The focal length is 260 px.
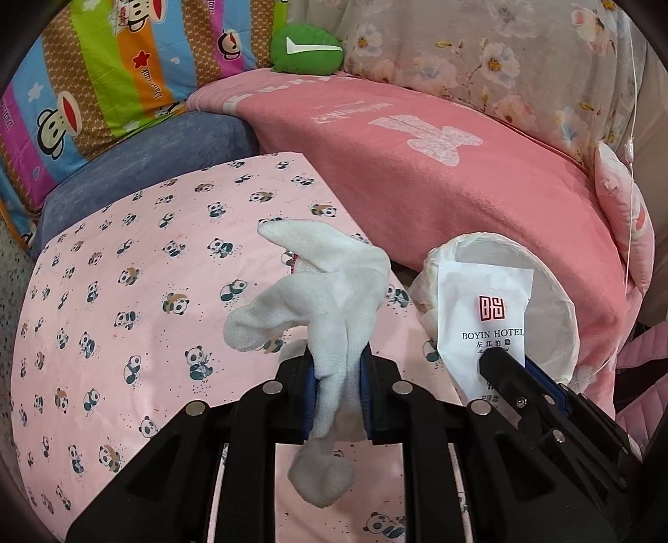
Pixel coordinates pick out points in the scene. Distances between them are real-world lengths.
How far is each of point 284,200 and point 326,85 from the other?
0.65 meters

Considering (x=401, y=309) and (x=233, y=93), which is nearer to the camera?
(x=401, y=309)

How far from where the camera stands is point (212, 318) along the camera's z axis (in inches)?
9.25

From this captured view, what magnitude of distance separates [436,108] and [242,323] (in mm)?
845

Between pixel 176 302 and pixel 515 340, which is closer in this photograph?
pixel 515 340

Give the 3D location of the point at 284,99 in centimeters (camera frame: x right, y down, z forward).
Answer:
(-15.4, -48.4, 58.4)

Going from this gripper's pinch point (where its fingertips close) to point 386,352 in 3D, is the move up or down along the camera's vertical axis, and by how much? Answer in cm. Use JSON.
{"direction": "down", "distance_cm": 3.8}

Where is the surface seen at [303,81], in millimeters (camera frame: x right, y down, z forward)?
(-137, -721, 759)

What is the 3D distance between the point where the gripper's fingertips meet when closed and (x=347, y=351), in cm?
3.3

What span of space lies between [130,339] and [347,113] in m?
0.59

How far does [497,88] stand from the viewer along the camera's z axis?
0.62 m

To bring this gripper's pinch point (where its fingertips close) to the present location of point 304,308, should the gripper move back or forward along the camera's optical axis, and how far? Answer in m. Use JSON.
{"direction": "back", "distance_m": 0.029}

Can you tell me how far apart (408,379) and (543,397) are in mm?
145

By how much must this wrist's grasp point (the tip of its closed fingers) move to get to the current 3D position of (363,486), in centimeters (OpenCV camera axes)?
(1.8, 13.3, 2.1)

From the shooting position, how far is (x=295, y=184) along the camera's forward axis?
0.39 meters

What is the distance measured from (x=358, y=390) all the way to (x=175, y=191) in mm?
440

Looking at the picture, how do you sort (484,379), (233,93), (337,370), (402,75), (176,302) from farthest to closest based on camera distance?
1. (402,75)
2. (233,93)
3. (176,302)
4. (484,379)
5. (337,370)

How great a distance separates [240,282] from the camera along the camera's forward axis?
0.867ft

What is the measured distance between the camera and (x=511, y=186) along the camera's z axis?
39.1 centimetres

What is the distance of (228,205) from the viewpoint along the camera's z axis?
0.34 meters

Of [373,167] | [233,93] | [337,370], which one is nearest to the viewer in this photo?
[337,370]

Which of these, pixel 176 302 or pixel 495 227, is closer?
pixel 176 302

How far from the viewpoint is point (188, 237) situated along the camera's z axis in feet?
0.99

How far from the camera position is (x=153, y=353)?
0.20 meters

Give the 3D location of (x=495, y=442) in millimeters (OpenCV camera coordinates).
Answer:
(42, 45, 48)

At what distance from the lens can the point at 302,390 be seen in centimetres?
7.9

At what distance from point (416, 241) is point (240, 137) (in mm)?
591
